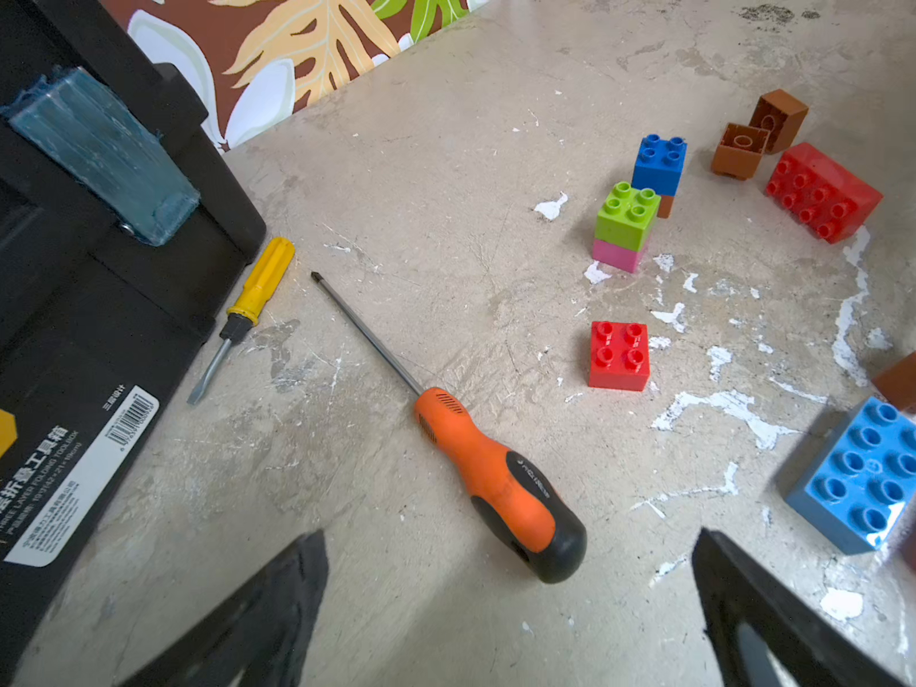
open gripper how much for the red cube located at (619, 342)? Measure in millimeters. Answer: 31 mm
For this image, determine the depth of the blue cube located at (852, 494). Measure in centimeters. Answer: 16.9 cm
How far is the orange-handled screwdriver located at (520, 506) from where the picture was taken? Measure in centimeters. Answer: 16.5 cm
